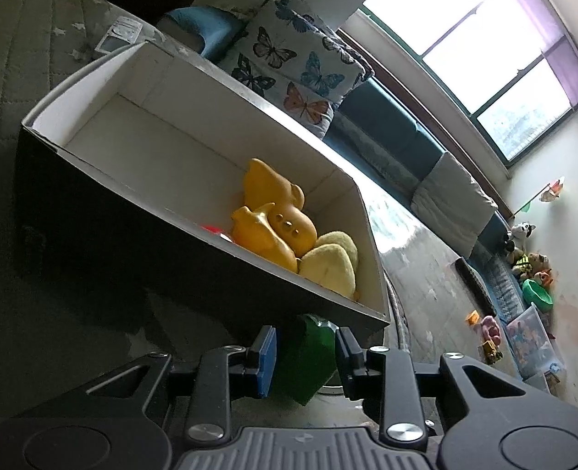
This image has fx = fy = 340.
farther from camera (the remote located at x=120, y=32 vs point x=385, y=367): the remote located at x=120, y=32
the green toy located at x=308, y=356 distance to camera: 0.205 meters
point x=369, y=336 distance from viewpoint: 0.258 meters
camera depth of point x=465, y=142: 2.524 meters
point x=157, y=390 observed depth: 0.075 meters
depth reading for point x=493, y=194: 2.508 meters
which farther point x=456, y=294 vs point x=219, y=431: point x=456, y=294
